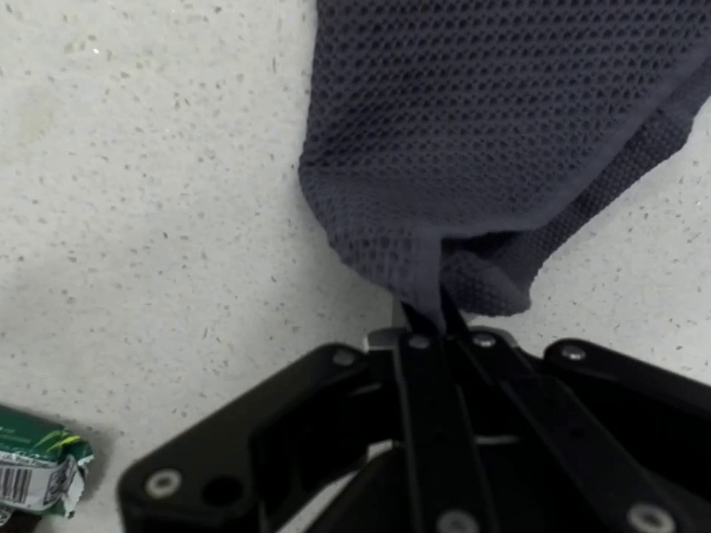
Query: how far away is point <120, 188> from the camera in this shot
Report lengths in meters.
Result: Around 0.220 meters
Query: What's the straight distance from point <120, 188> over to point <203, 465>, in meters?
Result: Around 0.166 meters
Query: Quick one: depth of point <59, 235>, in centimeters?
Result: Around 22.3 centimeters
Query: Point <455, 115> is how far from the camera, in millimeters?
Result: Around 226 millimeters
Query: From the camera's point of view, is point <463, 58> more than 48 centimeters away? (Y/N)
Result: N
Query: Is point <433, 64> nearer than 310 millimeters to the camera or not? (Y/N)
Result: Y
